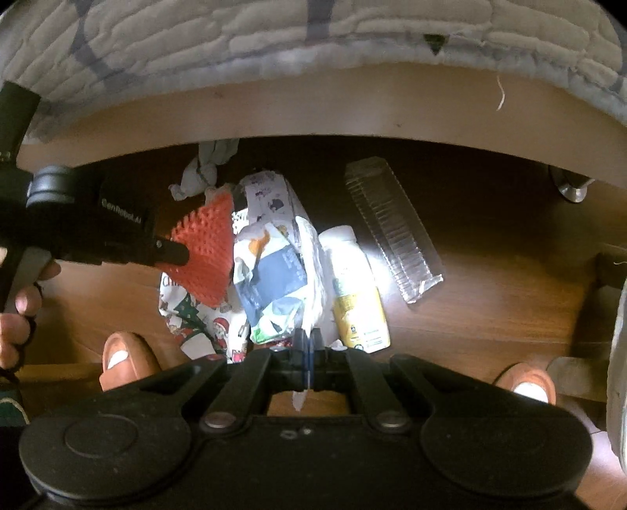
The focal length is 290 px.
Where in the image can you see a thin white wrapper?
[312, 267]

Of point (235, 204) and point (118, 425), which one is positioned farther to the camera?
point (235, 204)

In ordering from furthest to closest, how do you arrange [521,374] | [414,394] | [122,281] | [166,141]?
[122,281] > [521,374] > [166,141] > [414,394]

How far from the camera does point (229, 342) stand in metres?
0.323

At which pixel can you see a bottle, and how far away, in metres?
(357,290), 0.283 metres

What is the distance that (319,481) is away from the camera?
0.040m

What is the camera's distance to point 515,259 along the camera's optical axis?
0.291 metres

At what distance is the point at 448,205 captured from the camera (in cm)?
31.5

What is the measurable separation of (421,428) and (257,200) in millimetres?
288

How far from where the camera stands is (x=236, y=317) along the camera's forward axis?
0.329 meters

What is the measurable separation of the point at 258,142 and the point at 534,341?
17.66 inches

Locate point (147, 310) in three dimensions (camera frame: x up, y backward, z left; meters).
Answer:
(-0.062, -0.380, 0.237)

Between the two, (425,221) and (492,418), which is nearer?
(492,418)

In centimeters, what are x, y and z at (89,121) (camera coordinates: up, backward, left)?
(10.4, -14.3, 15.6)

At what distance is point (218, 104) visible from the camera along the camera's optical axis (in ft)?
0.464

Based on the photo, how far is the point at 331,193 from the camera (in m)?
0.344

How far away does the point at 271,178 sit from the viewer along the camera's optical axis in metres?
0.318

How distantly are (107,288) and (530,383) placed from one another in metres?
0.620

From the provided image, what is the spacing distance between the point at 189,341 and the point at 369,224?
9.69 inches
